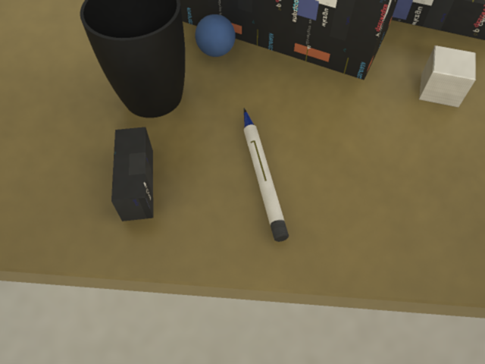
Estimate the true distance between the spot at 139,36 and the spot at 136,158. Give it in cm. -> 10 centimeters
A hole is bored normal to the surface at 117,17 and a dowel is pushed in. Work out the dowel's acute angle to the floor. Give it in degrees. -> 3°
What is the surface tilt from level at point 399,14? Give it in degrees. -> 90°
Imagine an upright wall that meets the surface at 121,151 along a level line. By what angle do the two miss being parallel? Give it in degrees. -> 90°
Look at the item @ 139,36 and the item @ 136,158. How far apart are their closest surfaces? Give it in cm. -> 3 centimeters
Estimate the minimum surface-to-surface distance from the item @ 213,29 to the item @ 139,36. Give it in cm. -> 3 centimeters
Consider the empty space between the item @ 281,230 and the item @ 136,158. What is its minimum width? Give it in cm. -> 9 centimeters
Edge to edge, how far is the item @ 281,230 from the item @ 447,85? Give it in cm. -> 17 centimeters
